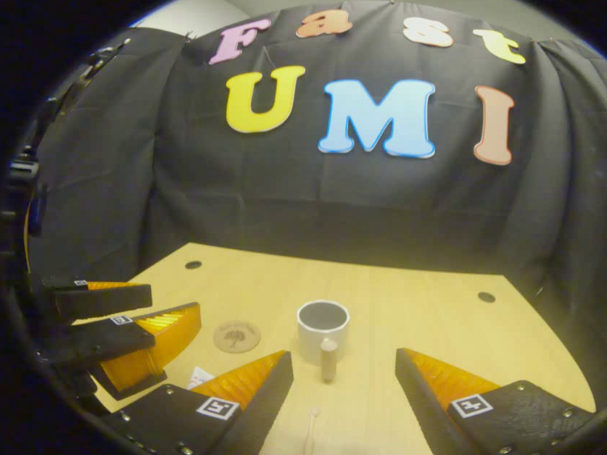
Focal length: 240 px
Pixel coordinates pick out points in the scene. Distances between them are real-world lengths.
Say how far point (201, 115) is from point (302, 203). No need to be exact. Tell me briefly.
The Euclidean distance from point (201, 115) to point (302, 203) measures 65 cm.
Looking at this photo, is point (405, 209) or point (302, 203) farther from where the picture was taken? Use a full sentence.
From the camera's viewpoint, the farther of point (405, 209) and point (302, 203) is point (302, 203).
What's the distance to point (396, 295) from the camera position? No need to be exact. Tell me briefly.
The camera is separated from point (396, 295) by 48 cm.
